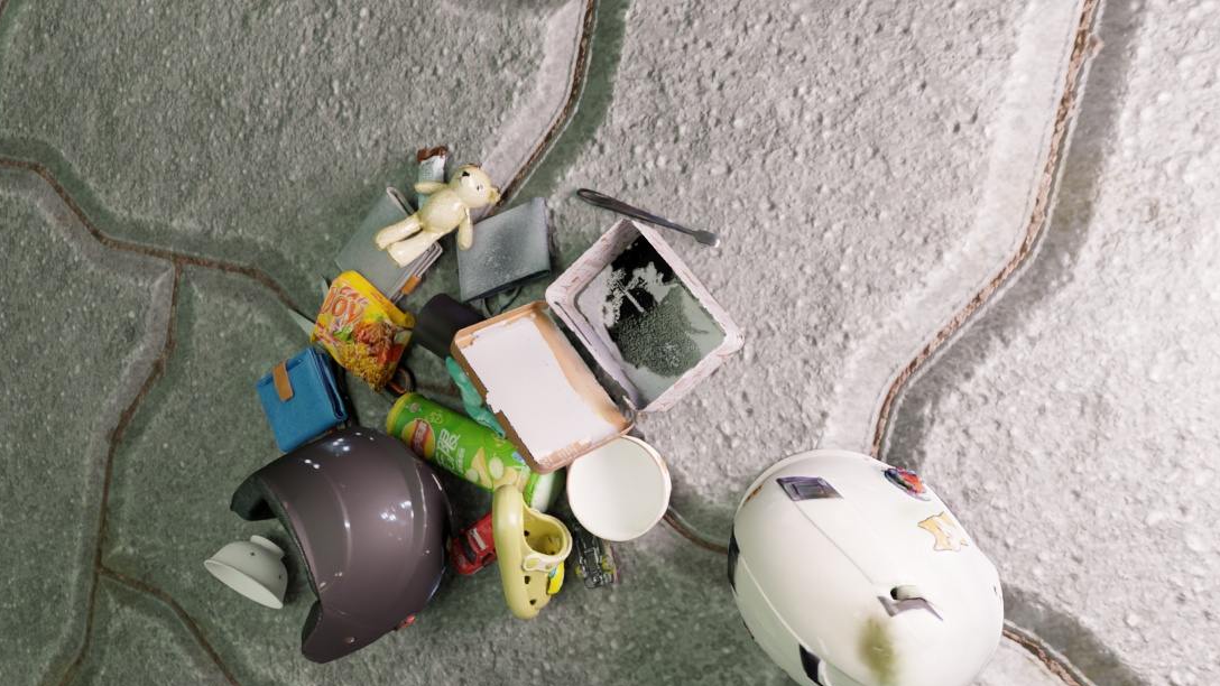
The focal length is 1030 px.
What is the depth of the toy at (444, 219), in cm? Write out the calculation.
Opposite edges: (477, 166), (402, 266)
Real size across the view ≈ 14.5 cm
Size in the image = √((477 - 402)² + (266 - 166)²) = 125 px
Depth = focal length · real size / size in the image = 1030 · 14.5 / 125 = 119.5 cm
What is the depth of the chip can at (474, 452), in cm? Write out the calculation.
Opposite edges: (391, 408), (554, 498)
Real size across the view ≈ 21.8 cm
Size in the image = √((554 - 391)² + (498 - 408)²) = 186 px
Depth = focal length · real size / size in the image = 1030 · 21.8 / 186 = 120.7 cm
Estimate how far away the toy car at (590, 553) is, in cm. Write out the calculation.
Opposite edges: (572, 518), (588, 588)
Real size across the view ≈ 8.0 cm
Size in the image = √((588 - 572)² + (588 - 518)²) = 72 px
Depth = focal length · real size / size in the image = 1030 · 8.0 / 72 = 114.4 cm
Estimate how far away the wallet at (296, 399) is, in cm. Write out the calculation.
Opposite edges: (287, 360), (317, 437)
Real size across the view ≈ 10.9 cm
Size in the image = √((317 - 287)² + (437 - 360)²) = 83 px
Depth = focal length · real size / size in the image = 1030 · 10.9 / 83 = 135.3 cm
